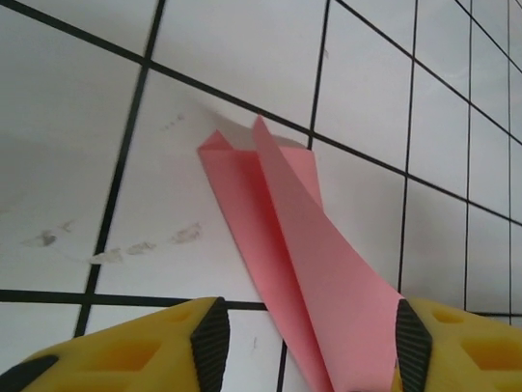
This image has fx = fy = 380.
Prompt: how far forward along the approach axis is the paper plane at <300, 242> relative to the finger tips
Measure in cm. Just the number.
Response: 8.6

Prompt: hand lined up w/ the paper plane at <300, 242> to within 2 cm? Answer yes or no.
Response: no

